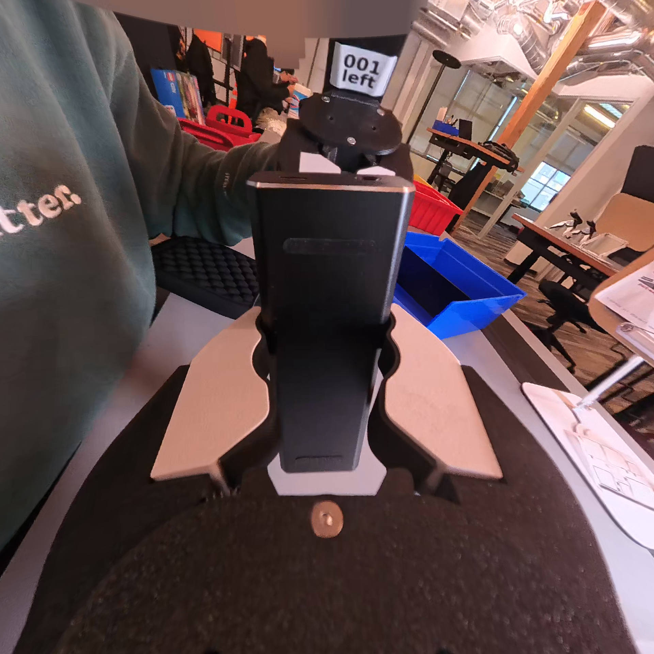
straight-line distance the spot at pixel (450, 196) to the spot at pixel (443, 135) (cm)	72.2
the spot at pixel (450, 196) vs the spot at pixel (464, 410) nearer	spot at pixel (464, 410)
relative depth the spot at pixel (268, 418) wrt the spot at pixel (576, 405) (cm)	-38.4
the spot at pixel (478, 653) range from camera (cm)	3.7
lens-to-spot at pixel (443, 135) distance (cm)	321.2
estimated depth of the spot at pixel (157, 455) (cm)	6.4
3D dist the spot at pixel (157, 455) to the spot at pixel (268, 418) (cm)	2.6
